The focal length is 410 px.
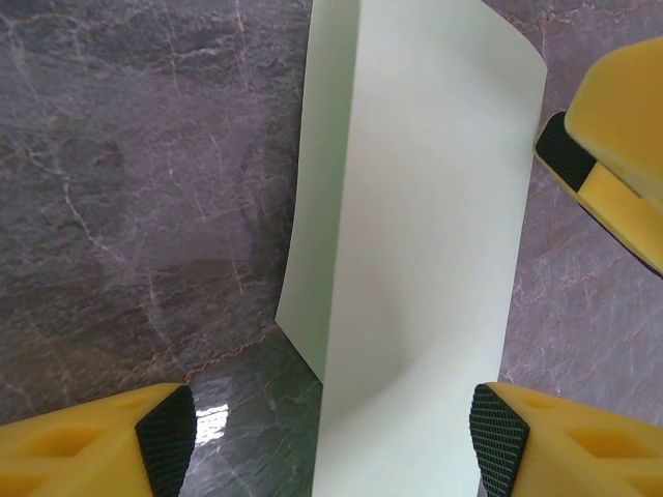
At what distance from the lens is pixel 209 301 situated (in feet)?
0.309

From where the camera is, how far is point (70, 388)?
8.1 cm

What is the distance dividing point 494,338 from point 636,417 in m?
0.193

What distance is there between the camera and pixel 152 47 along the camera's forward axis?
81 mm

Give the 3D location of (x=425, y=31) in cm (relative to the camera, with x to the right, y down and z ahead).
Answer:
(2.7, -5.9, 10.9)

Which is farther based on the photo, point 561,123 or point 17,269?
point 561,123

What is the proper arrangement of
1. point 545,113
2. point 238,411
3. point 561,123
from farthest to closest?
point 545,113, point 561,123, point 238,411

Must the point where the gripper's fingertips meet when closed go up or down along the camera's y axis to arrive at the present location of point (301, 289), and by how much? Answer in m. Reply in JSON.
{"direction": "up", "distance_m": 0.025}

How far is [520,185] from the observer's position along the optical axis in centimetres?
14.8

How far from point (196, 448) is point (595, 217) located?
14.6 centimetres

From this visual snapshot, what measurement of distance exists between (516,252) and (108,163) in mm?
139

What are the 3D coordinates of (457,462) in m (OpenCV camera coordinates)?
(0.048, 0.079, 0.150)

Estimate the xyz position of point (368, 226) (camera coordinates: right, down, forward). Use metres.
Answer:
(0.011, -0.006, 0.107)

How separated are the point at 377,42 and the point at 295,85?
0.023m

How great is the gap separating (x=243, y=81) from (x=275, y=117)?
1.1 cm

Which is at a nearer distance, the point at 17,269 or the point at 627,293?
the point at 17,269

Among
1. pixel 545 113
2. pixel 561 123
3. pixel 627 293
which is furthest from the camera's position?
pixel 627 293

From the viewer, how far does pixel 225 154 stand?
0.092 metres

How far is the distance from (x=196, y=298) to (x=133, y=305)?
13 mm

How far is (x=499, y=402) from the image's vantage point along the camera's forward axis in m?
0.079

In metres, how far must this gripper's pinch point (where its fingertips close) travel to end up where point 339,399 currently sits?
0.019

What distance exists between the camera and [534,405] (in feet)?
0.252

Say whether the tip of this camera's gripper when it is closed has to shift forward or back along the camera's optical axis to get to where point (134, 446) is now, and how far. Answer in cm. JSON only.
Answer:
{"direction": "back", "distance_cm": 2.6}

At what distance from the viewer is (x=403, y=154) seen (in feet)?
0.364

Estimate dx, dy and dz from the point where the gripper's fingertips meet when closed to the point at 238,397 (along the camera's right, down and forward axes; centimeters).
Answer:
(-2.3, 0.2, 0.8)

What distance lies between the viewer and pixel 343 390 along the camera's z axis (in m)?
0.112
